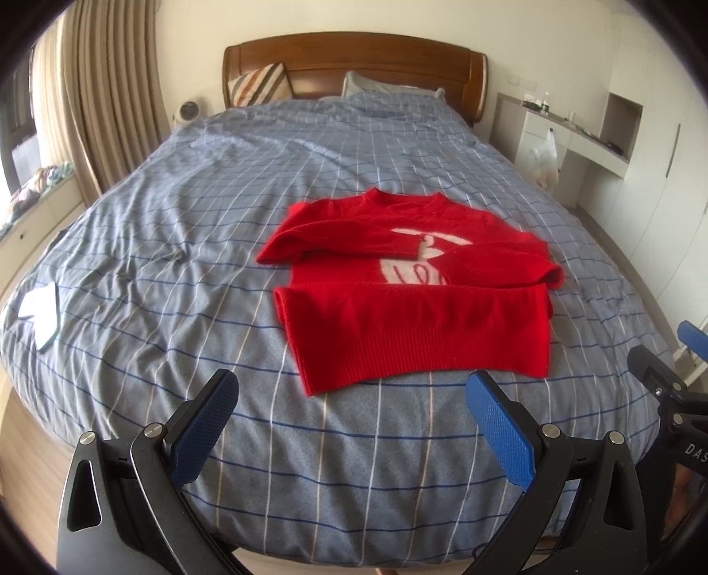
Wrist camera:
For the log: distance between the spot at (x=529, y=109) and the spot at (x=390, y=163)?
Options: 139.3 centimeters | 264.8 centimeters | 956.9 centimeters | 503.4 centimeters
139.3 centimeters
From where this photo was taken, how far away is the spot at (x=128, y=393)?
Options: 9.8 centimeters | 21.1 centimeters
21.1 centimeters
I want to know how far the spot at (x=390, y=163) is from the camera.
Options: 116.8 centimeters | 64.9 centimeters
64.9 centimeters
What's the camera depth reading for the spot at (x=290, y=73)?
Options: 192.1 centimeters | 130.4 centimeters
130.4 centimeters
How far is the spot at (x=529, y=109) from me, looking through this camera?
Options: 113.9 centimeters | 226.7 centimeters
113.9 centimeters
